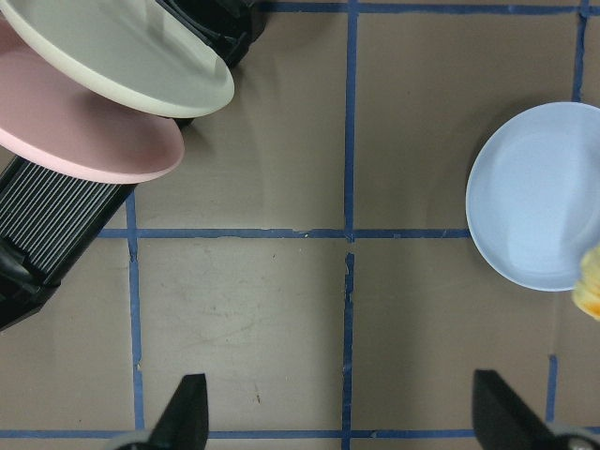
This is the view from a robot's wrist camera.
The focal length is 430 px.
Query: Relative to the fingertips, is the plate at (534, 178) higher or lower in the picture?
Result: Higher
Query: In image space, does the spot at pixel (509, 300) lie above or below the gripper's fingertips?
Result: Above
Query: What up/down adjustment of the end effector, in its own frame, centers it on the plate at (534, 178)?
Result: 2.9 inches up
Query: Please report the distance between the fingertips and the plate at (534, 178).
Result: Approx. 16.3 inches
